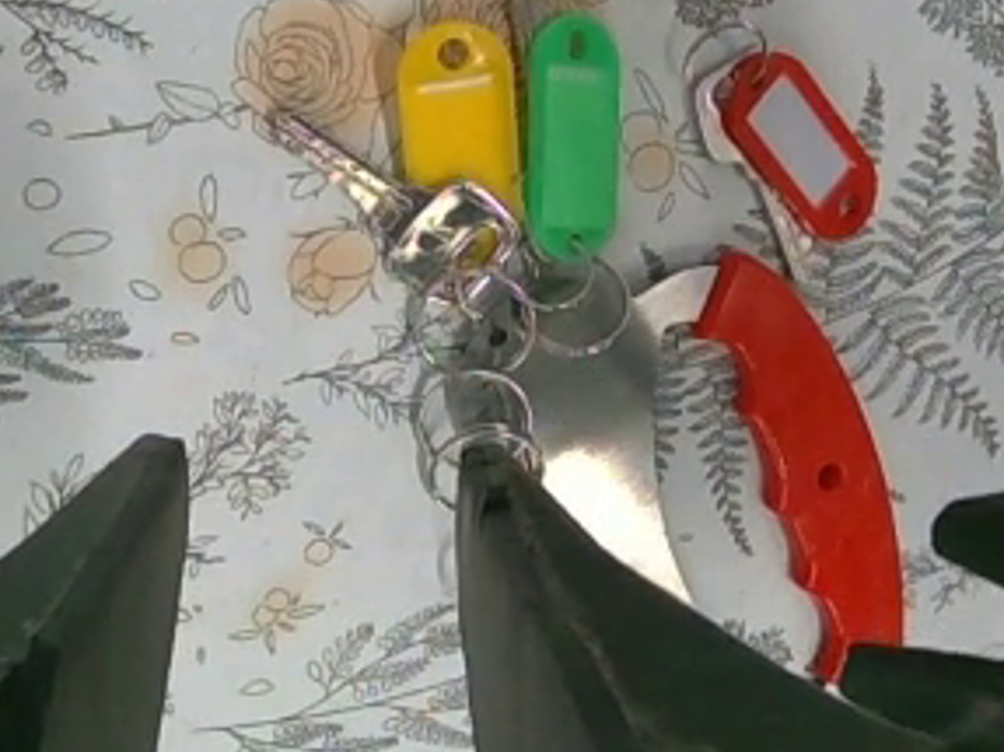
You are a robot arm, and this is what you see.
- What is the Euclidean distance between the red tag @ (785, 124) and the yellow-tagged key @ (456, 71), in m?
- about 0.081 metres
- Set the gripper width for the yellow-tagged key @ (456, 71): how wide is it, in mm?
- about 22 millimetres
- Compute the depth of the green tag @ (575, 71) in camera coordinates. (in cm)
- about 26.9 centimetres
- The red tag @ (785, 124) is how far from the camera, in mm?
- about 288 millimetres
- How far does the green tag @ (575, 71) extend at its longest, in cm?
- about 4.8 centimetres
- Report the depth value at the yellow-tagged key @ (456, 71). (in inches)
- about 10.0 inches
